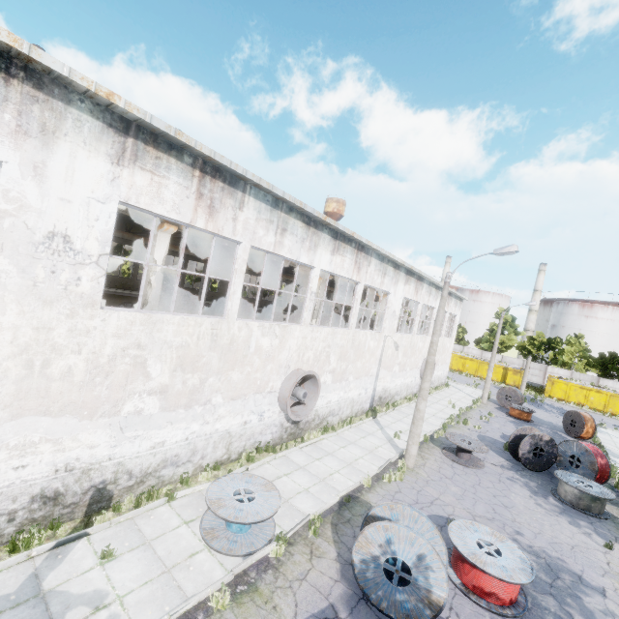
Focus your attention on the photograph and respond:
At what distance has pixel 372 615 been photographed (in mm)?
6863

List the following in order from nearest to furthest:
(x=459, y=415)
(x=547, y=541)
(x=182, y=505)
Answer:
(x=182, y=505), (x=547, y=541), (x=459, y=415)

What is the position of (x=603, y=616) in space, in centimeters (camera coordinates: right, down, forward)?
(762, 798, 804)

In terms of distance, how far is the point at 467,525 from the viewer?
30.4 feet

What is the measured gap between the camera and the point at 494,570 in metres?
7.72

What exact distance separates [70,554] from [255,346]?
23.1 feet

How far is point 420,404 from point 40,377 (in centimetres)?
1337

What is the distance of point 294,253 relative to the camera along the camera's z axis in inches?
484

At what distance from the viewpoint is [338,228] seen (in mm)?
13688

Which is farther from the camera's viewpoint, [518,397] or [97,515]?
[518,397]

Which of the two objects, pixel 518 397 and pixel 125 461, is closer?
pixel 125 461

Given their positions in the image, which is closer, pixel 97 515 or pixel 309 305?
pixel 97 515

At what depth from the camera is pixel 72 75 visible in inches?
236

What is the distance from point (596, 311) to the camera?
65.4 m

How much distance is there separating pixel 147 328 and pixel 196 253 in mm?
18609

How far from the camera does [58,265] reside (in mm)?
6684

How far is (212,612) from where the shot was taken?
627 cm

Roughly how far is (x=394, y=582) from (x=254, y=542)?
357 cm

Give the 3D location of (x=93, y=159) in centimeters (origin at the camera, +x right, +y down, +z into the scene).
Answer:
(-477, -332, 683)

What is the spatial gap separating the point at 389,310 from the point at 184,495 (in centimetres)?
1503

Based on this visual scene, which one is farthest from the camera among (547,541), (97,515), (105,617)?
(547,541)

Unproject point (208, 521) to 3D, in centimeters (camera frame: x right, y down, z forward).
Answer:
(-278, 585, 852)

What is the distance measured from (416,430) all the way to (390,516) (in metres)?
6.84
